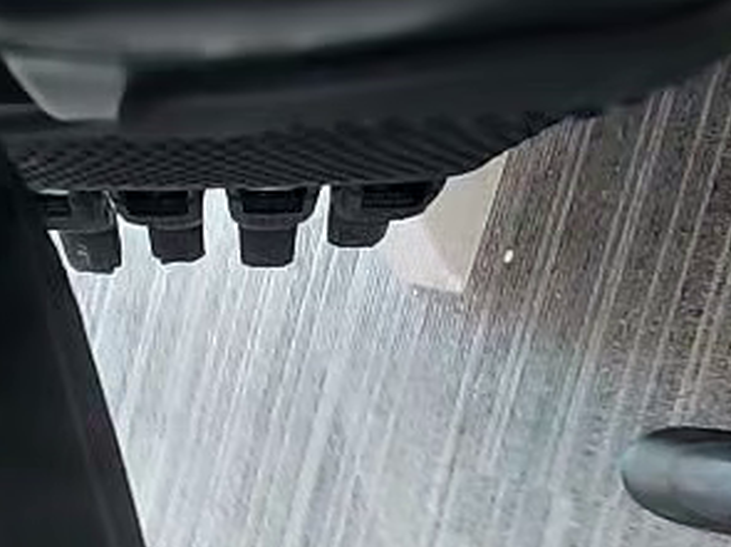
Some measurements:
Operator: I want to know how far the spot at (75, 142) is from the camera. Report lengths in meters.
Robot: The spot at (75, 142) sits 0.067m from the camera.
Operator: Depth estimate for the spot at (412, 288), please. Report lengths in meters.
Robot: Relative to the camera, the spot at (412, 288) sits at a depth of 0.657m.
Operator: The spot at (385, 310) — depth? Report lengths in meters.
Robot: From the lens, the spot at (385, 310) is about 0.657m away.
